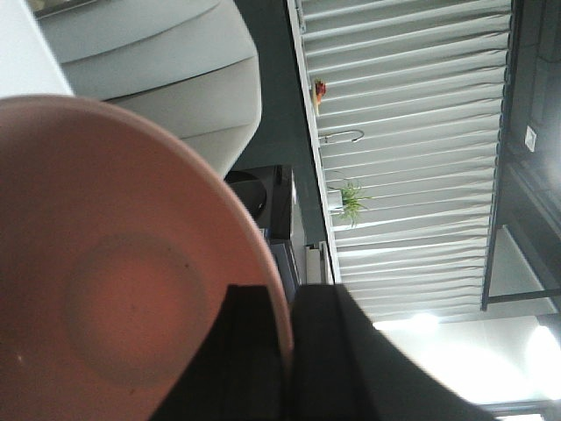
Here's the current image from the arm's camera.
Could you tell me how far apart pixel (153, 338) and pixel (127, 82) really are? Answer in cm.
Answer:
Somewhere around 96 cm.
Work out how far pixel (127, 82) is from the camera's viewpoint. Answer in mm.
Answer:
That's 1017 mm.
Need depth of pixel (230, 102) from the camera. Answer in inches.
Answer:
About 43 in.
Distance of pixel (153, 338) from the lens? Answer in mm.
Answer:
Close to 171 mm.
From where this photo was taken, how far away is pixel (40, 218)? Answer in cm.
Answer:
16 cm, roughly.
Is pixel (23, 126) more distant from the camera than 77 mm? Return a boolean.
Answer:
True
